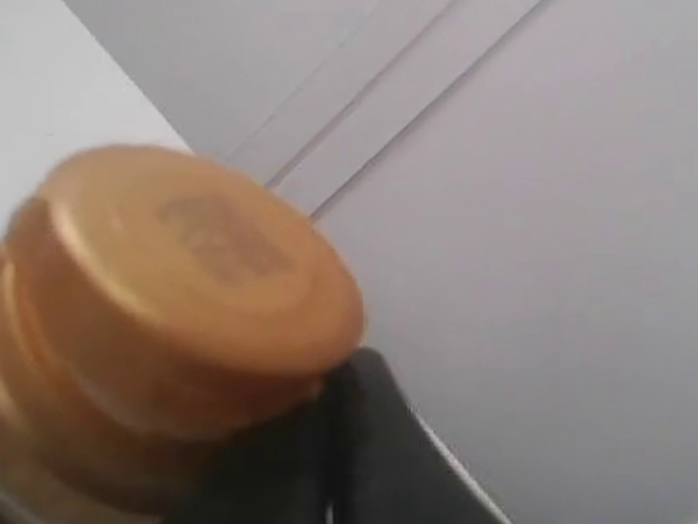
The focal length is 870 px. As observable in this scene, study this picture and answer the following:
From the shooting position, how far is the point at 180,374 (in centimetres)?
9.2

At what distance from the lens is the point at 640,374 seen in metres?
1.000

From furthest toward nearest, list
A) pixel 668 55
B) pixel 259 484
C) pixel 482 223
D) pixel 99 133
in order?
pixel 482 223 > pixel 668 55 > pixel 99 133 > pixel 259 484

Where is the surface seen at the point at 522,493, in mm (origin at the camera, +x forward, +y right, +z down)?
(1092, 210, 277)

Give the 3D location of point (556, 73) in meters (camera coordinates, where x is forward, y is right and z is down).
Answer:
(0.936, 0.225, -0.205)

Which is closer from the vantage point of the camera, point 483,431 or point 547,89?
point 547,89

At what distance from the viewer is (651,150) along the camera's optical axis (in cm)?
92.9

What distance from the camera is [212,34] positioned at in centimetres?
104.2

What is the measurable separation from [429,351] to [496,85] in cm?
33.3

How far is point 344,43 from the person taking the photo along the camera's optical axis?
0.994m

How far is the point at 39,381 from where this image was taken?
9.6 cm

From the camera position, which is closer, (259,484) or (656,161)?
(259,484)

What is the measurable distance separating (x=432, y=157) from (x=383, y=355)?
0.853 feet

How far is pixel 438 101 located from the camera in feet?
3.233

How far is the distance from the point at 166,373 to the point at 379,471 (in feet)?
0.080

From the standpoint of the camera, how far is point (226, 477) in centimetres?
8.5

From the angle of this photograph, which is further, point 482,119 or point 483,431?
point 483,431

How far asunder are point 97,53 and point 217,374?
0.542 meters

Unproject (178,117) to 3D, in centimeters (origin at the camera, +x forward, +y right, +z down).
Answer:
(109.3, -21.7, -18.4)

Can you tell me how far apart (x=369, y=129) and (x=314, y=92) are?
0.080 metres

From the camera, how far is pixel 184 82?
107.6 cm

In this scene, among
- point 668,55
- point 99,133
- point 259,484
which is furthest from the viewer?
point 668,55
